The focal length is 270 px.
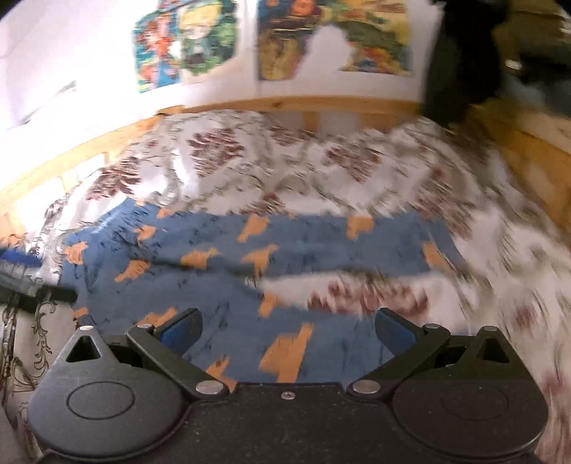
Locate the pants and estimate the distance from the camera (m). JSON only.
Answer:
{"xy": [249, 250], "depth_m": 0.414}

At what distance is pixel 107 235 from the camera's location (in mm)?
421

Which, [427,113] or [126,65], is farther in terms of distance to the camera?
[126,65]

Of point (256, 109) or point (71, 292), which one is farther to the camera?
point (256, 109)

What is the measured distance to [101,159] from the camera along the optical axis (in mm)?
609

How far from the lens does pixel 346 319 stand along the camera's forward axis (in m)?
0.291

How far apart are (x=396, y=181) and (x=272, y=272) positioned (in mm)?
345

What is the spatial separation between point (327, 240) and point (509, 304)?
11.28 inches

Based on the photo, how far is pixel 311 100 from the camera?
766 millimetres

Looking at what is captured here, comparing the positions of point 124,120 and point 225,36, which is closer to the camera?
point 225,36

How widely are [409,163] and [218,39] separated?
800mm

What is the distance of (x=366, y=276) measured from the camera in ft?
1.083

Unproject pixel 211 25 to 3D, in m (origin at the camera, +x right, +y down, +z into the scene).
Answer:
(-0.284, -0.808, 0.695)

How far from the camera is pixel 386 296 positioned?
0.300 m

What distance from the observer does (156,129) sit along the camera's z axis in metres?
0.689

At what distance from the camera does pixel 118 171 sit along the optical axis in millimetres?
534

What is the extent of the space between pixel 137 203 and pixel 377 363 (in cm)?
53.0

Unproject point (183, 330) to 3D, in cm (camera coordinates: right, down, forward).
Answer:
(-4.6, 3.6, 10.4)
